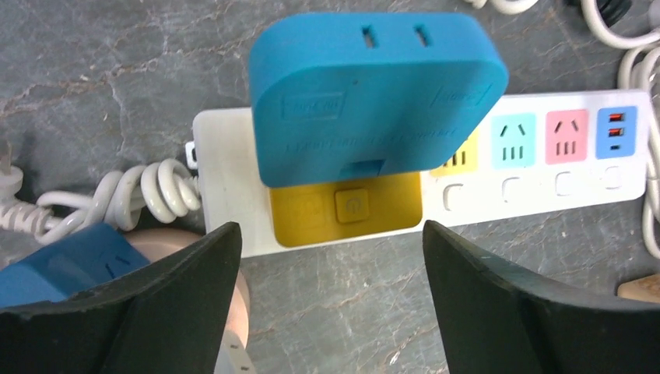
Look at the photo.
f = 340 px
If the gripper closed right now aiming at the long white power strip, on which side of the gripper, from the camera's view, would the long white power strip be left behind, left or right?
right
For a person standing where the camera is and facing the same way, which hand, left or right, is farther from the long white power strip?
left
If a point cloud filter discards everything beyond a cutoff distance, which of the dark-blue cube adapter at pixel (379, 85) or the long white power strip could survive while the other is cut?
the dark-blue cube adapter
